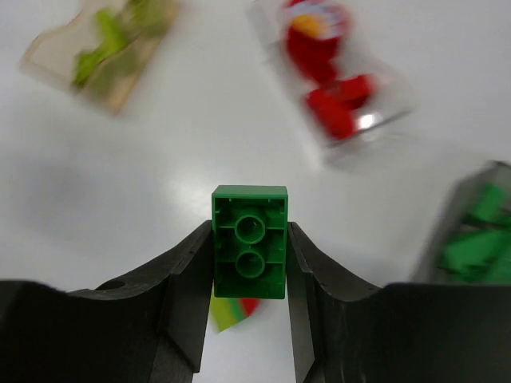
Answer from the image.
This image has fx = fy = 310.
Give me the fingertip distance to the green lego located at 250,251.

2.1 cm

